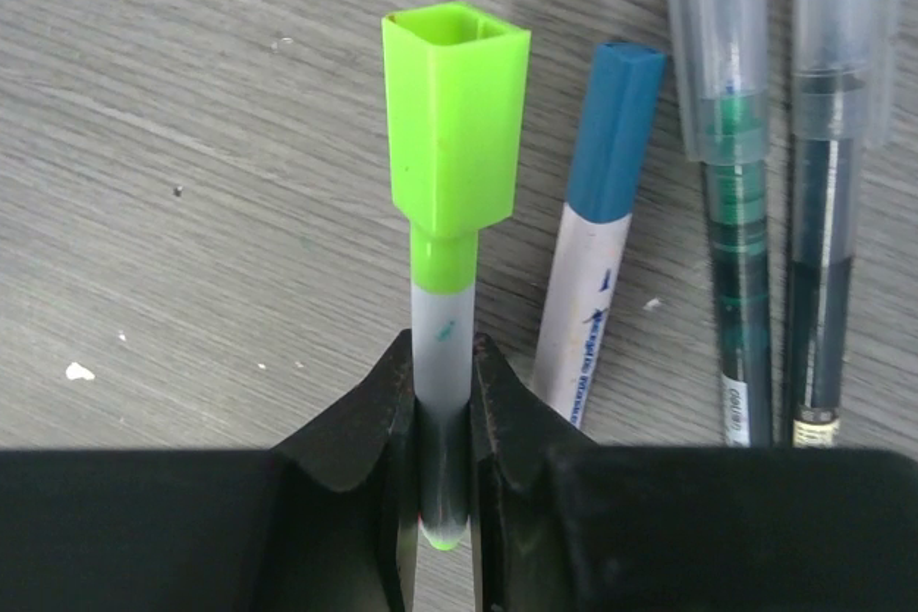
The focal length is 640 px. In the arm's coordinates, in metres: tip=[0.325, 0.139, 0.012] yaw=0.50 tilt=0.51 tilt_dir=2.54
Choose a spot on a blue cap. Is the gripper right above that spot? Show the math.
Blue cap: pixel (628, 65)
Spot straight below the gripper: (444, 338)
Error right in the picture: about 0.036 m
Error up in the picture: about 0.064 m
Picture right, in the arm's axes = (cos(yaw), sin(yaw)) = (cos(0.50), sin(0.50)) = (0.878, 0.479)
Picture up, in the arm's axes = (-sin(yaw), cos(yaw)) = (-0.479, 0.878)
Move = error right * picture right + error up * picture up = 0.036 * (0.878, 0.479) + 0.064 * (-0.479, 0.878) = (0.001, 0.073) m
Goal = tip + move = (0.325, 0.139) + (0.001, 0.073) = (0.326, 0.212) m
Length of the move = sqrt(0.001^2 + 0.073^2) = 0.073 m
Lined up (within 0.02 m)? 0.073 >= 0.02, so no
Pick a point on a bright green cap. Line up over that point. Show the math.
Bright green cap: pixel (464, 163)
Spot straight below the gripper: (444, 338)
Error right in the picture: about 0.019 m
Error up in the picture: about 0.059 m
Picture right, in the arm's axes = (cos(yaw), sin(yaw)) = (cos(0.50), sin(0.50)) = (0.878, 0.479)
Picture up, in the arm's axes = (-sin(yaw), cos(yaw)) = (-0.479, 0.878)
Move = error right * picture right + error up * picture up = 0.019 * (0.878, 0.479) + 0.059 * (-0.479, 0.878) = (-0.012, 0.061) m
Goal = tip + move = (0.325, 0.139) + (-0.012, 0.061) = (0.313, 0.200) m
Length of the move = sqrt((-0.012)^2 + 0.061^2) = 0.062 m
Lined up before the move (within 0.02 m)? 0.062 >= 0.02, so no
